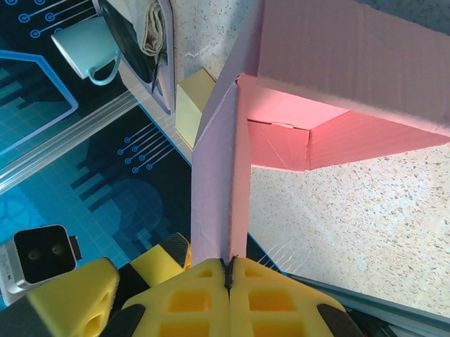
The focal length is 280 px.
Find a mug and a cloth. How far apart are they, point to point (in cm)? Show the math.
Mug: at (84, 45), depth: about 47.0 cm
Cloth: at (151, 28), depth: about 32.6 cm
Difference in the image plane: about 16.1 cm
Depth difference = 47.0 - 32.6 = 14.4 cm
Total distance = sqrt(difference in the image plane^2 + depth difference^2) = sqrt(16.1^2 + 14.4^2) = 21.6 cm
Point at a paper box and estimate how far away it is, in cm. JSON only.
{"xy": [337, 56], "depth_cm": 8.6}
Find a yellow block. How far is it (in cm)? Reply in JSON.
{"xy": [193, 102], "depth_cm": 32.7}
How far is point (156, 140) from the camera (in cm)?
86.3
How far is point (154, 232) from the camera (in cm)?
79.7
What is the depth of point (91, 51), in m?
0.478
